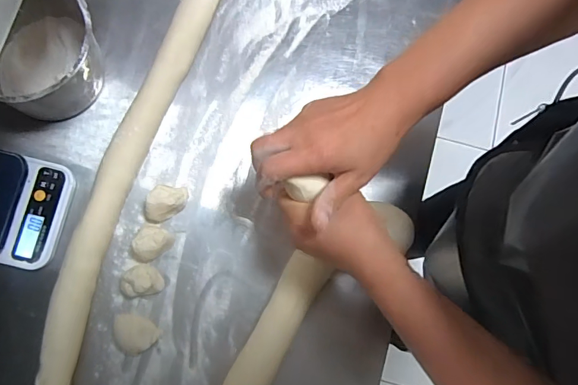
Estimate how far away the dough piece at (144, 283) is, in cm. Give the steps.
Edges: (119, 282), (164, 282)
Actual span ~ 5.5 cm
Span in pixels = 164 - 119 = 45 px
Focal length ~ 410 px
Distance = focal length * actual span / span in pixels = 410 * 5.5 / 45 = 50.1 cm
